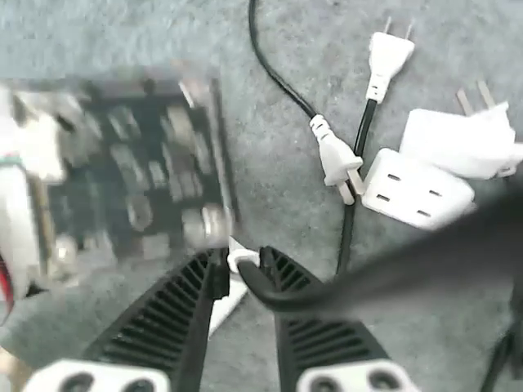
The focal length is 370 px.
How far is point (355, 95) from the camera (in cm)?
21.7
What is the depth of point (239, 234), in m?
0.215
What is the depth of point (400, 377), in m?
0.075
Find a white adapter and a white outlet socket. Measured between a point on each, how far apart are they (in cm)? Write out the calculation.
White adapter: at (458, 139), depth: about 18.7 cm
White outlet socket: at (417, 190), depth: about 19.0 cm
Offset across the image: about 3.2 cm
Depth offset = 19.0 - 18.7 = 0.3 cm
Straight-line distance = sqrt(offset across the image^2 + depth offset^2) = sqrt(3.2^2 + 0.3^2) = 3.2 cm
